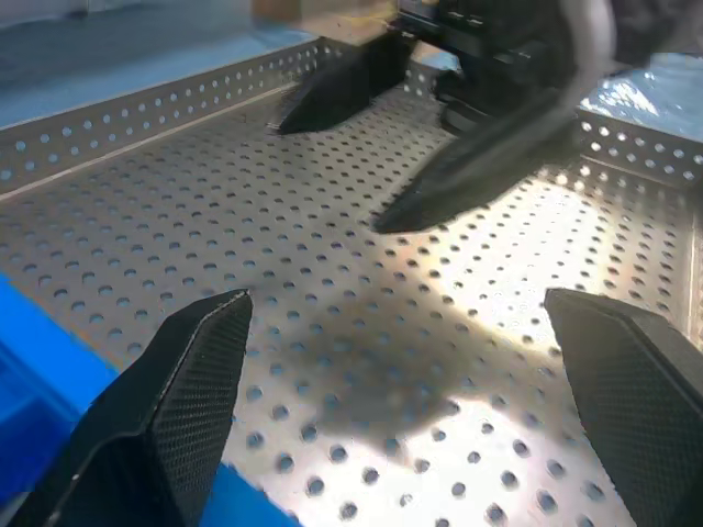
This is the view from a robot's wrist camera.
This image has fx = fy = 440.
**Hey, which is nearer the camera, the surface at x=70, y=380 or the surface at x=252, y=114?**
The surface at x=70, y=380.

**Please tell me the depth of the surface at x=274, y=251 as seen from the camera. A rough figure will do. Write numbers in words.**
Two hundred fifty-six millimetres.

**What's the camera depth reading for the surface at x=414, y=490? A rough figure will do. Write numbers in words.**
One hundred sixty-one millimetres.

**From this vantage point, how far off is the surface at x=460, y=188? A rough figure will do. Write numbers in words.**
One hundred twenty-nine millimetres.

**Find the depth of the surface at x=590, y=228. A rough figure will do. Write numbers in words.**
Two hundred ninety-nine millimetres.

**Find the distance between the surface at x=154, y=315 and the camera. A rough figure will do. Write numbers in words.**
Two hundred sixteen millimetres.

